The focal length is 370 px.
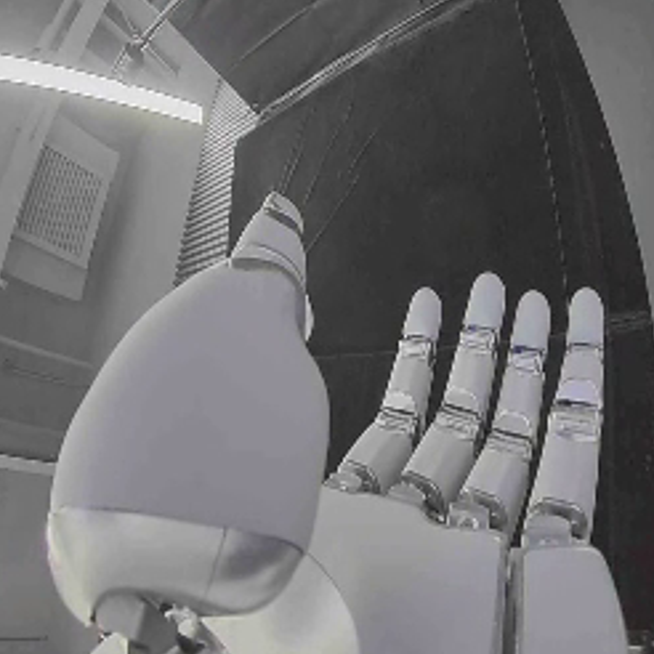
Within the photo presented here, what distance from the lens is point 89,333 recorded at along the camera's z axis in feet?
6.877

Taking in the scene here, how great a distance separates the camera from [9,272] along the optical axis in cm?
172.6

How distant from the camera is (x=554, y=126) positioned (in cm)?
70.5

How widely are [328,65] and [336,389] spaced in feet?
3.249

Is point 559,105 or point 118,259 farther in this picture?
point 118,259

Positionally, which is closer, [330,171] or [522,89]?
[522,89]

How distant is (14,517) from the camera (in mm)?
1638

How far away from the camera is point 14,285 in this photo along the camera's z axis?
1.763 m

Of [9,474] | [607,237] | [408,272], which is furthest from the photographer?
[9,474]

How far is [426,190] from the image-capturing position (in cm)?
91.3

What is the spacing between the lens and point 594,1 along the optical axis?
12.15 inches

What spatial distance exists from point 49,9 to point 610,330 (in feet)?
10.896

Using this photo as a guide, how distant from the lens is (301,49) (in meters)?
1.217

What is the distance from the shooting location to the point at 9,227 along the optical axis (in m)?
1.604

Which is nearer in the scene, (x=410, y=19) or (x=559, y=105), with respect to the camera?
(x=559, y=105)

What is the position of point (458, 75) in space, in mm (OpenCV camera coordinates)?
(376, -555, 881)

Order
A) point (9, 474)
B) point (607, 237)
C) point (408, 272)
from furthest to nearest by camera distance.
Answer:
1. point (9, 474)
2. point (408, 272)
3. point (607, 237)

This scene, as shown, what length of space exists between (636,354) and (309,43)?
129.0 cm

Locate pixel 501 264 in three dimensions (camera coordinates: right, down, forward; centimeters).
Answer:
(39.7, -10.7, 77.0)

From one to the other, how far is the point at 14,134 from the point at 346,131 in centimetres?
208.0

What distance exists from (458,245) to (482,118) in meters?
0.283

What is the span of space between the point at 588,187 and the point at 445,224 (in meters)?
0.355

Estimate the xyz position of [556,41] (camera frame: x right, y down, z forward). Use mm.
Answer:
(590, -558, 693)
